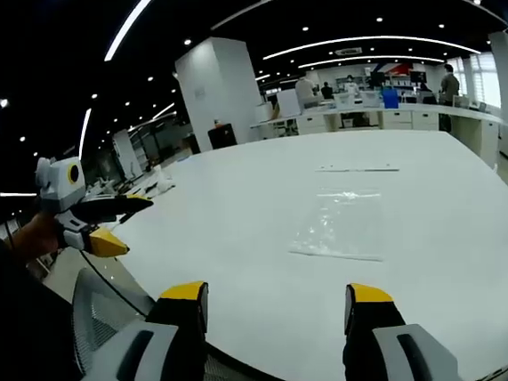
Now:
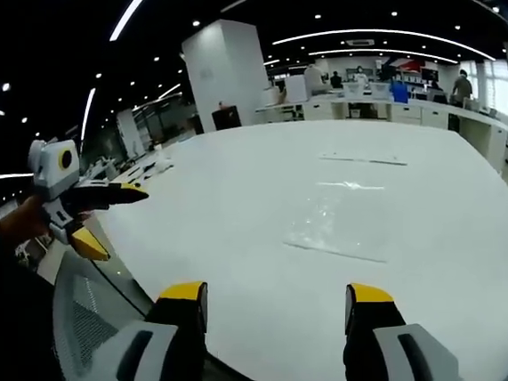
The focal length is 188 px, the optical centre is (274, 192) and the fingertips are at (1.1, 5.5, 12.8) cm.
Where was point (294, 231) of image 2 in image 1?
[296, 239]
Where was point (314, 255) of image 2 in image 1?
[317, 260]
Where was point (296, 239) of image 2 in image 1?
[301, 247]
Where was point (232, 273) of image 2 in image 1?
[238, 280]
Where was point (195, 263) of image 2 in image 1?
[200, 271]
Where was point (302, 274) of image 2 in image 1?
[308, 278]
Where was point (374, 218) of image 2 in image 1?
[372, 223]
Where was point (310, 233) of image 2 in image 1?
[313, 241]
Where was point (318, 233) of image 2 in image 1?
[320, 241]
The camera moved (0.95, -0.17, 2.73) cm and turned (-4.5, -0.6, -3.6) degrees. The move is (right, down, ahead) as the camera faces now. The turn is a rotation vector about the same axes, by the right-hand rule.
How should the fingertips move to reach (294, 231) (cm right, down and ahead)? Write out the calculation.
Match in image 1: (296, 239)
Lens distortion: small
Without the rotation = (296, 239) rotated by (4.5, 0.6, 3.6) degrees = (295, 225)
Parallax in y = 225 - 231 = -6 px, too small to triangulate
Estimated depth: about 33.9 cm
Right of the camera = (x - centre x) * depth / focal length = (294 - 274) * 33.9 / 188 = 3.6 cm
Down from the camera = (y - centre y) * depth / focal length = (231 - 192) * 33.9 / 188 = 7.0 cm
Offset = (right, down, depth) - fingertips = (3.6, 7.0, 33.9) - (1.1, 5.5, 12.8) = (2.5, 1.5, 21.1) cm
Between the fingers? no
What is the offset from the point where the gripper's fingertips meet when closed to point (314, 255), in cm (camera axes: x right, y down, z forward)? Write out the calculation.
Match in image 1: (317, 260)
Lens distortion: small
Without the rotation = (317, 260) rotated by (4.5, 0.6, 3.6) degrees = (314, 246)
Parallax in y = 246 - 255 = -9 px, too small to triangulate
Estimated depth: about 28.1 cm
Right of the camera: about 6.2 cm
Down from the camera: about 9.9 cm
Offset = (right, down, depth) - fingertips = (6.2, 9.9, 28.1) - (1.1, 5.5, 12.8) = (5.1, 4.4, 15.3) cm
Between the fingers? no
